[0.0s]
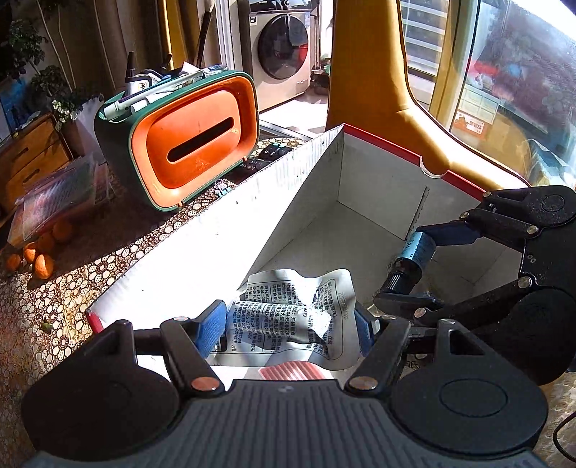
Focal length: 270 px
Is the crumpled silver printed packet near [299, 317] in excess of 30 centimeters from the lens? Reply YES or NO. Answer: NO.
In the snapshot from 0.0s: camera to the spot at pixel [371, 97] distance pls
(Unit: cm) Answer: 46.3 centimeters.
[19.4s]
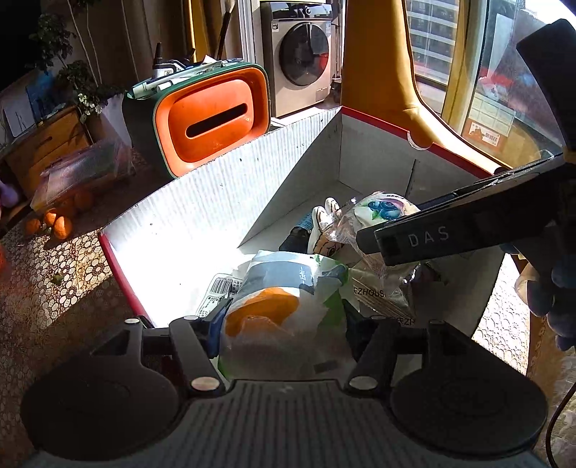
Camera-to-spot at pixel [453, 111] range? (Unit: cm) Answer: 73.3 centimeters.
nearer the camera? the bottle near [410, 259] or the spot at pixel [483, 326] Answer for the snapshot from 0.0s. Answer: The spot at pixel [483, 326].
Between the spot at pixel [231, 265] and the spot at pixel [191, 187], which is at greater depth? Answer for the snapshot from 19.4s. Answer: The spot at pixel [231, 265].
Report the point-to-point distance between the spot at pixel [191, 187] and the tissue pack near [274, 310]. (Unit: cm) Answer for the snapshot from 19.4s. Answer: 13.2 centimeters.
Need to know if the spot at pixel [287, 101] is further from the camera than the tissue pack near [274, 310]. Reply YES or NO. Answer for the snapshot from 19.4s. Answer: YES.
